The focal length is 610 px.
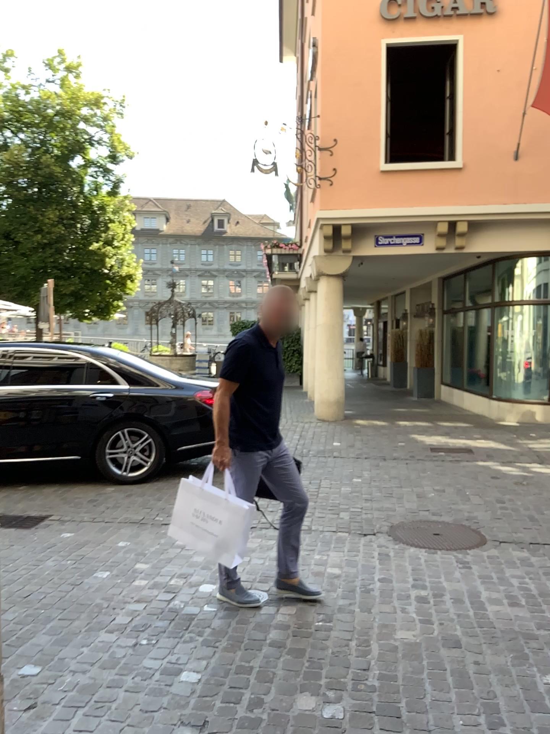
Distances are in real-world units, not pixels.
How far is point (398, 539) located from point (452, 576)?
2.38 feet

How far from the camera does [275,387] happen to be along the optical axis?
335cm

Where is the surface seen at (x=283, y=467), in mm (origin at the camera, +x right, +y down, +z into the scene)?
(42, 573, 3441)

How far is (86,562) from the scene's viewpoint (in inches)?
162

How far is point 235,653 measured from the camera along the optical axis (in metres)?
2.86

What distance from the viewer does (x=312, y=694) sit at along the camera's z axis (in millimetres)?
2535

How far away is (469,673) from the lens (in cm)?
271

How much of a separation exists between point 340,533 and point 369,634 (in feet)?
5.25

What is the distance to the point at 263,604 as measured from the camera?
339 centimetres

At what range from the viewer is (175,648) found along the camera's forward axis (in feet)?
9.56

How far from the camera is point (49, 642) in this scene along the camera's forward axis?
2.98 m

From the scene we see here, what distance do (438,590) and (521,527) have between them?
159cm

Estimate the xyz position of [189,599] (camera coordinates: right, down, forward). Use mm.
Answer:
(-494, 1328, 3488)

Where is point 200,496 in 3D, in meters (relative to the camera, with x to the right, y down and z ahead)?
(-0.40, 0.69, 3.24)

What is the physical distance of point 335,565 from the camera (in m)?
4.04
